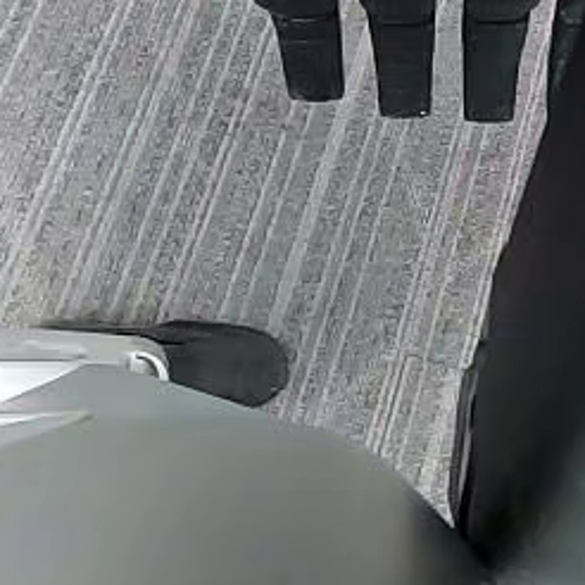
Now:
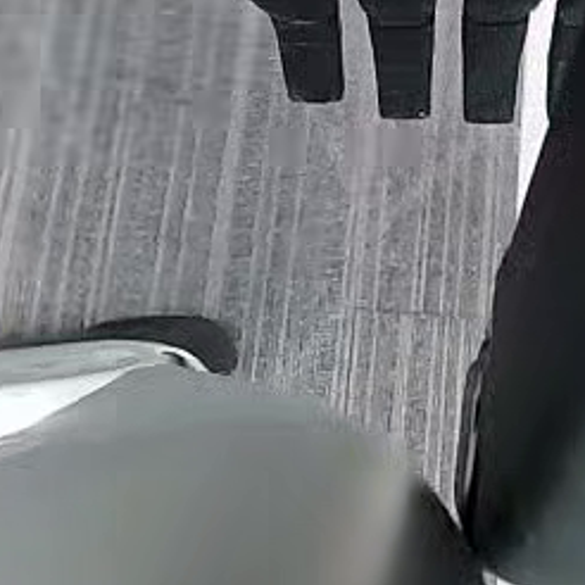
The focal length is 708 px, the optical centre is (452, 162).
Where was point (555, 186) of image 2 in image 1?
on the gripper
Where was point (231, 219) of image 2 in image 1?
[308, 244]
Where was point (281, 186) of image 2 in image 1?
[359, 220]
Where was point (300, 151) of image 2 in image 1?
[382, 190]
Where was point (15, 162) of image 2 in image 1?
[127, 156]
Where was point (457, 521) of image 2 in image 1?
on the gripper
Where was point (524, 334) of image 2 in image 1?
on the gripper
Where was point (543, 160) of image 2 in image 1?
on the gripper
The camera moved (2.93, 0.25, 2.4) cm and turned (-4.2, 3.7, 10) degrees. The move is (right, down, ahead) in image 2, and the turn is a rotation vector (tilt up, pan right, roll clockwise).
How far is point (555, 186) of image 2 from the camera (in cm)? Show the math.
In image 1: it moves with the camera, so can't triangulate
Estimated depth ≈ 6.5 cm
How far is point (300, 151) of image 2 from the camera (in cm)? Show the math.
In image 1: (382, 190)
Lens distortion: small
With the camera's turn undone = (382, 190) rotated by (4.2, -3.7, -10) degrees = (337, 154)
Disparity in x = 337 - 300 = 37 px
Pixels from centre = 337 - 452 = -115 px
Depth = (focal length × move right - pixels from centre × move ahead) / disparity = (708 × 2.93 - (-115) × 2.4) / 37 = (2074.44 - (-276)) / 37 = 2350.44 / 37 = 63.5 cm
